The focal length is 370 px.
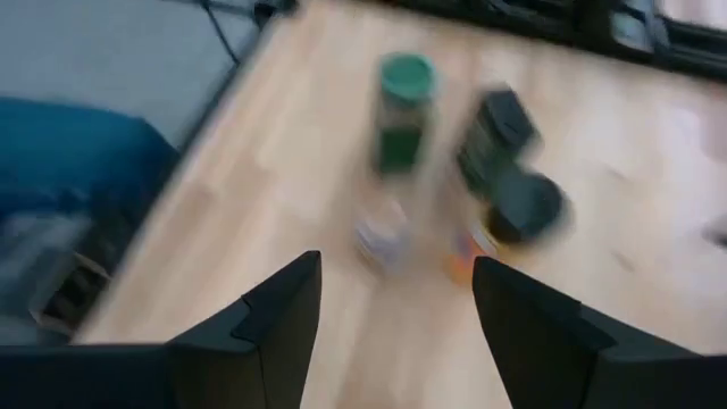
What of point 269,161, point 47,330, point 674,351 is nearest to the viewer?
point 674,351

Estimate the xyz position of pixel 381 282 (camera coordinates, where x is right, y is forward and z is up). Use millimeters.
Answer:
(13, 298, -60)

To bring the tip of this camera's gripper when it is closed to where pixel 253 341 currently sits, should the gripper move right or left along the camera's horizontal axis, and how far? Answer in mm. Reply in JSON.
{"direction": "left", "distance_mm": 28}

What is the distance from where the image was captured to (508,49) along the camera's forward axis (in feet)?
1.443

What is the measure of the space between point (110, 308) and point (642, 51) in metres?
0.597

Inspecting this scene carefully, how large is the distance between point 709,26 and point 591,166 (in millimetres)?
277

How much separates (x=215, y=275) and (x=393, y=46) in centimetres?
31.9

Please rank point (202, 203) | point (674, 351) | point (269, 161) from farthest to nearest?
1. point (269, 161)
2. point (202, 203)
3. point (674, 351)

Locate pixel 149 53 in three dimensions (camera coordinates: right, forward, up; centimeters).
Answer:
(-86.3, 145.8, 61.4)

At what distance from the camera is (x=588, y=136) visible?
0.383 meters

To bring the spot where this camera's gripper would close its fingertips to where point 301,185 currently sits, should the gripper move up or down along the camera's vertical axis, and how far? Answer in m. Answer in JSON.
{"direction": "up", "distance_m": 0.038}

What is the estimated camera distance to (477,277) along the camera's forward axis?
0.340 feet

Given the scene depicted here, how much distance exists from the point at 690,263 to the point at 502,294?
1.134 feet

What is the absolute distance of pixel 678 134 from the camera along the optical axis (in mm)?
391

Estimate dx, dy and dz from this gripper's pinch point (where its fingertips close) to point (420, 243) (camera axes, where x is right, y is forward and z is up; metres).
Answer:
(0.037, 0.207, -0.012)

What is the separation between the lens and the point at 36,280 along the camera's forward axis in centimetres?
23.0

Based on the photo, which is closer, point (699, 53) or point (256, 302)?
point (256, 302)

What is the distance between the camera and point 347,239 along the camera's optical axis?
315 mm

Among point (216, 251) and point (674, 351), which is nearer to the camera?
point (674, 351)

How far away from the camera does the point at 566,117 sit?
394 mm

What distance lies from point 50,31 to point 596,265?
6.723ft

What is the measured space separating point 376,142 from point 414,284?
0.120 m

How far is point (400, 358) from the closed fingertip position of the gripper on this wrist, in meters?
0.188

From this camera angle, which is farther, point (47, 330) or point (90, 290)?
point (90, 290)

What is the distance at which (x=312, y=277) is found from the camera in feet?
0.295

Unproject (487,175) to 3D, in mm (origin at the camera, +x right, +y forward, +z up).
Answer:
(103, 309, 27)

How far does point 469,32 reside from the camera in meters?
0.451
